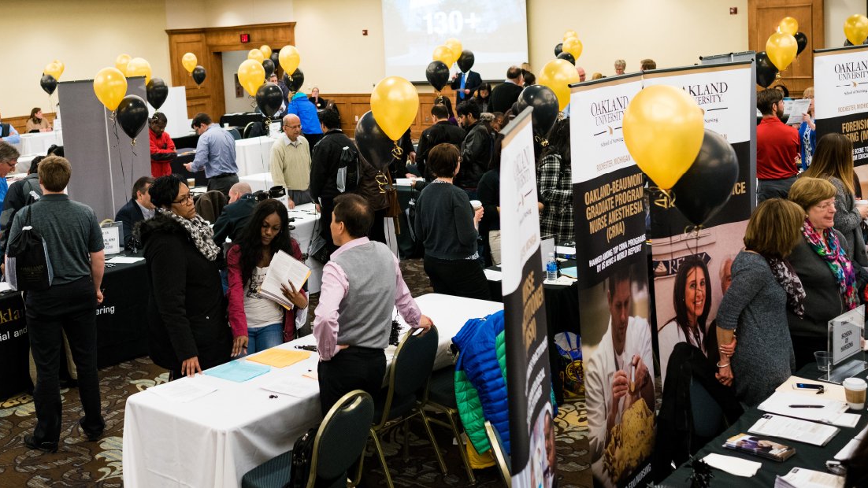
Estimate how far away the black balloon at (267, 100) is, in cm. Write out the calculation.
Edge pixels: (268, 82), (268, 118)
True size ≈ 38.0 cm
Apparent size = 118 − 82 = 36 px
Focal length ≈ 980 px
Distance from the camera = focal length × true size / apparent size = 980 × 38.0 / 36 = 1034.4 cm
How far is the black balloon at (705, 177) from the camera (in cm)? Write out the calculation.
Edge pixels: (729, 143), (686, 219)
True size ≈ 31.0 cm
Apparent size = √((729 − 686)² + (219 − 143)²) = 87 px
Distance from the camera = focal length × true size / apparent size = 980 × 31.0 / 87 = 349.2 cm
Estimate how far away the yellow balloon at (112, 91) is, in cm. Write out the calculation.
Edge pixels: (111, 67), (111, 110)
True size ≈ 33.0 cm
Apparent size = 110 − 67 = 43 px
Distance from the camera = focal length × true size / apparent size = 980 × 33.0 / 43 = 752.1 cm
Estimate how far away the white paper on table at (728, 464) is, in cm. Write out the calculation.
Edge pixels: (702, 458), (757, 471)
True size ≈ 17.4 cm
Apparent size = √((757 − 702)² + (471 − 458)²) = 57 px
Distance from the camera = focal length × true size / apparent size = 980 × 17.4 / 57 = 299.2 cm
